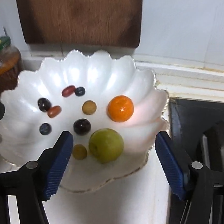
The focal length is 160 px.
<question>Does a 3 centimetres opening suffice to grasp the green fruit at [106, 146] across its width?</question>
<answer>No</answer>
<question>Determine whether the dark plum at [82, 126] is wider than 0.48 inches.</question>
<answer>Yes</answer>
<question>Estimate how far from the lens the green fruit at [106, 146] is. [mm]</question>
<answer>Depth: 197 millimetres.</answer>
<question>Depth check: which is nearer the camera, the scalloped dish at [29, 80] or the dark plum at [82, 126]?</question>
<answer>The nearer one is the dark plum.</answer>
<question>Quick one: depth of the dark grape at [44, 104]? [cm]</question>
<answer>Roughly 28.1 centimetres.</answer>
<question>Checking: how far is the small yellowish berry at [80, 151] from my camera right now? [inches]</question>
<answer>About 8.6 inches from the camera.</answer>
